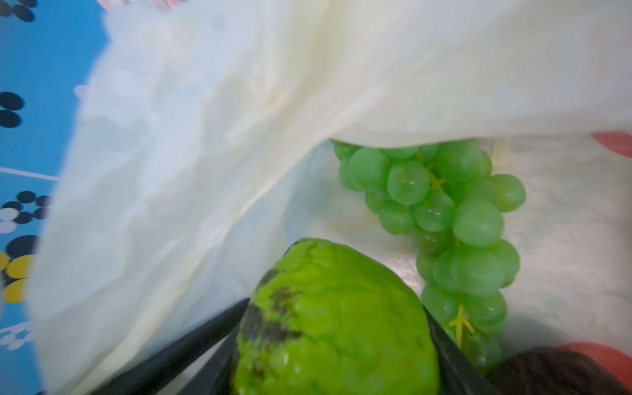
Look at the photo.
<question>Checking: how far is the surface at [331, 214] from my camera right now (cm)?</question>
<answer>16.8 cm</answer>
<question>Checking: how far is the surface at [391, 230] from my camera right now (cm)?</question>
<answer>11.1 cm</answer>
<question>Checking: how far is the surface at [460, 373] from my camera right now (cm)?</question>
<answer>6.0 cm</answer>
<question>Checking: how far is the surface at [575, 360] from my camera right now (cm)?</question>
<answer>9.1 cm</answer>
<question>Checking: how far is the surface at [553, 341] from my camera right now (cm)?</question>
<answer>11.6 cm</answer>
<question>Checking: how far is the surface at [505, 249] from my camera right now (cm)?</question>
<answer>9.7 cm</answer>
